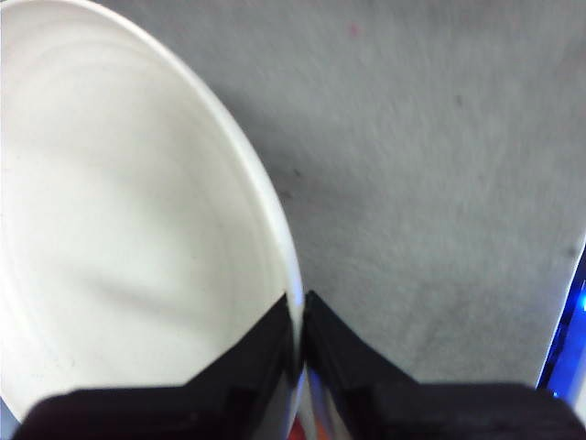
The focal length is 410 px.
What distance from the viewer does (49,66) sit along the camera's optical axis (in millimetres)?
165

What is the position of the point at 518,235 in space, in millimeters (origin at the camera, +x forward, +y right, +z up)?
(359, 188, -13)

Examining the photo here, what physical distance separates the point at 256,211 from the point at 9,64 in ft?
0.427

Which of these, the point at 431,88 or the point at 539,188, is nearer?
the point at 539,188

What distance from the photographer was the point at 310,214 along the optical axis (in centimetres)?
41.7

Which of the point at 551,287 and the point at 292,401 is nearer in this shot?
the point at 292,401

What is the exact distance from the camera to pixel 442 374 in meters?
0.358

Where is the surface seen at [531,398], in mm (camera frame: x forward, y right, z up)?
(55, 30, -23)

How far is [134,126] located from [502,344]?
329mm

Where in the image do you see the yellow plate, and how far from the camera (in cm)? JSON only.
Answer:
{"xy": [120, 211], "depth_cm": 18.1}

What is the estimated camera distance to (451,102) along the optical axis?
39.7 cm

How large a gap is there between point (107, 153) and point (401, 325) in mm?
289

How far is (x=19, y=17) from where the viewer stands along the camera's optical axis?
0.154m

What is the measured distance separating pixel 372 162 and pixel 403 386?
14.33 inches

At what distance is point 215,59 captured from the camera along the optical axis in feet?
1.614

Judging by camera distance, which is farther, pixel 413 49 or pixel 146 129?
pixel 413 49

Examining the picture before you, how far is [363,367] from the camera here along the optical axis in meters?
0.085

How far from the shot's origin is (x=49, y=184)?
19.0 cm
